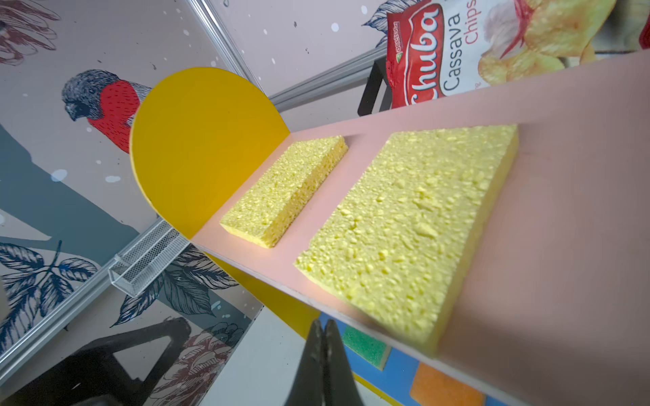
Reading the image from its top edge downward, does the green sponge seen at (369,347) come before the yellow sponge seen at (389,254)?
no
Sorting objects by depth in ascending order, with depth measured from the camera, which comes last, the green sponge seen at (369,347) or the yellow sponge seen at (389,254)?
the green sponge
